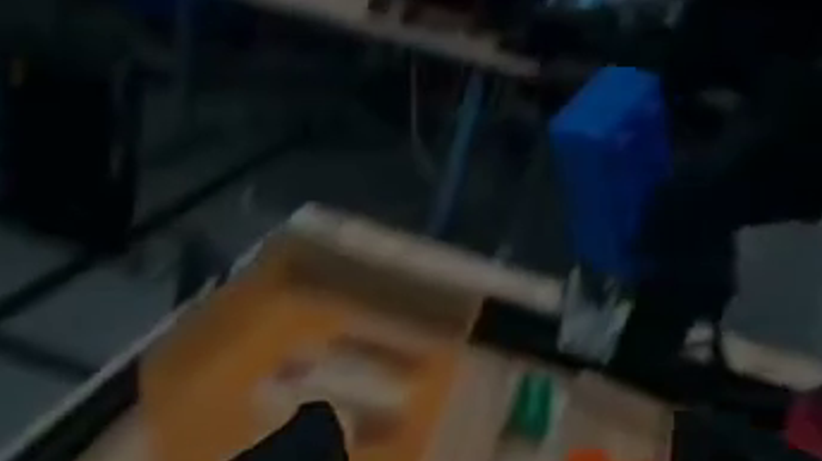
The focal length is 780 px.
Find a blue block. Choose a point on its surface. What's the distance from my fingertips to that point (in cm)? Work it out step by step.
Where the fingertips would meet: at (521, 448), depth ≈ 11.0 cm
Blue block: at (612, 149), depth ≈ 22.6 cm
Ahead = object depth − fingertip depth = 22.6 − 11.0 = 11.6 cm
Right of the fingertips ≈ 3.8 cm
Down from the fingertips ≈ -6.7 cm
Distance = √(ahead² + right² + down²) = √(11.6² + 3.8² + (-6.7)²) = 13.9 cm
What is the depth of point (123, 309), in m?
2.125
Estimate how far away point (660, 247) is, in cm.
25.1
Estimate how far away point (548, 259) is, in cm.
302.0
